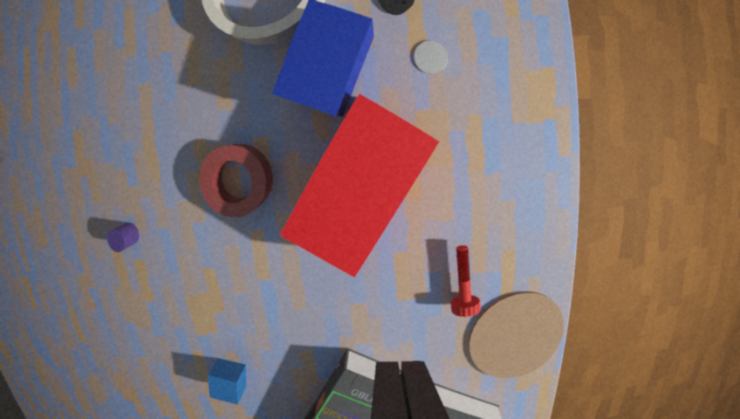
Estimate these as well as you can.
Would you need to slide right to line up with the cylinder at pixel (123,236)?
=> No
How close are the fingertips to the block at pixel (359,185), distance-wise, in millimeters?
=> 150 millimetres
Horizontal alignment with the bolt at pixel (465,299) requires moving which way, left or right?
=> Right
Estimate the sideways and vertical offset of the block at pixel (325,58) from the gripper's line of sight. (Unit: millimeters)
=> Left: 33 millimetres; up: 105 millimetres
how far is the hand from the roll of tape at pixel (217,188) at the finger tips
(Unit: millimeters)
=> 226 millimetres
